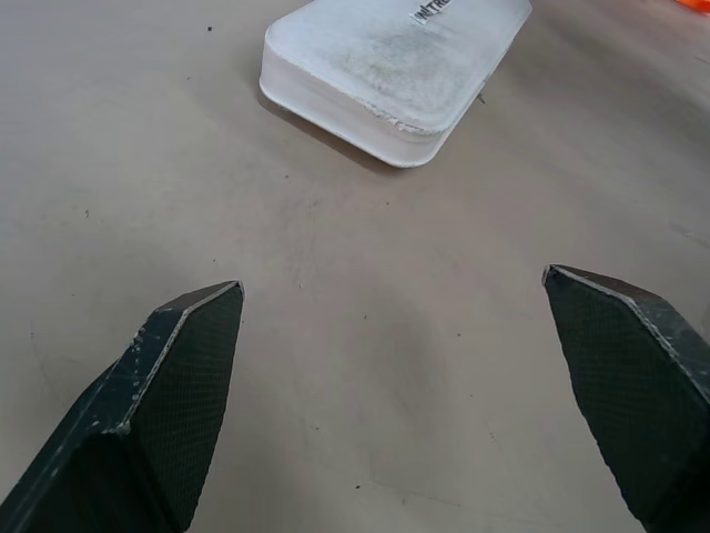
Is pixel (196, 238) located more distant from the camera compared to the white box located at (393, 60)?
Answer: no
